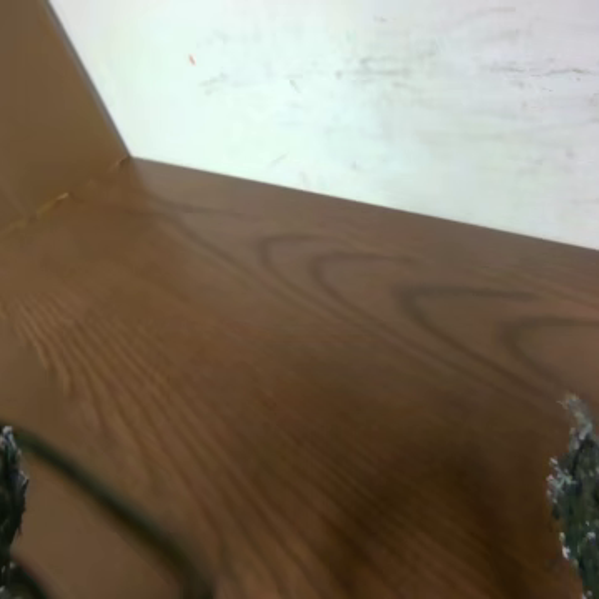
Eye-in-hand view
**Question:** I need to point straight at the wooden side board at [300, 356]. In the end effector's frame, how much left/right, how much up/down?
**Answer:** right 21 mm, down 154 mm

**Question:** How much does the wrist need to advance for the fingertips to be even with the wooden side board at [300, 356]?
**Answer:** about 305 mm

